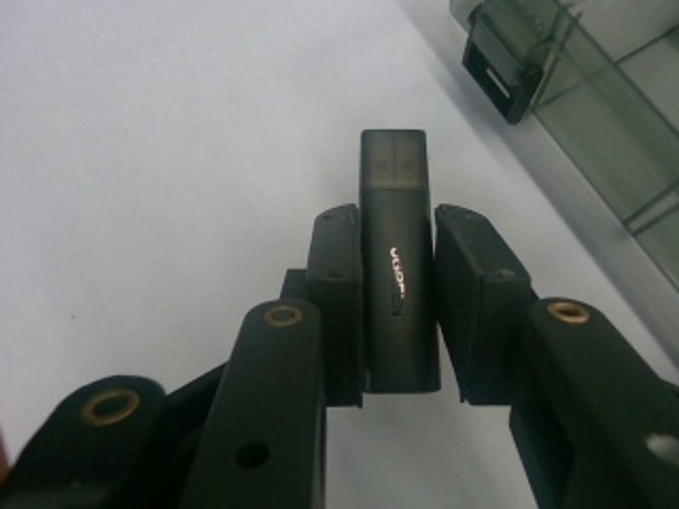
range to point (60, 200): 15.8 cm
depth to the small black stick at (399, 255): 10.2 cm
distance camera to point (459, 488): 11.9 cm
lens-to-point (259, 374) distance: 6.2 cm
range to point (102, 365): 14.1 cm
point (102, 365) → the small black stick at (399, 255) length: 9.8 cm
